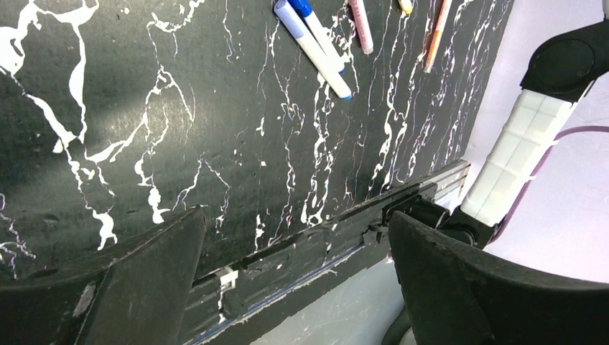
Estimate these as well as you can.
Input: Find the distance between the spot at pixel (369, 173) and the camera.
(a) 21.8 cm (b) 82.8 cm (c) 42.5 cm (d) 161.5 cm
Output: c
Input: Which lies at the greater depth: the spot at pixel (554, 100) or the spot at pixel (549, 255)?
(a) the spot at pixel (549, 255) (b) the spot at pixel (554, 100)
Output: a
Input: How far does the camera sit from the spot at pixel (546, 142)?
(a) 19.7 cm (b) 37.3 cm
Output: b
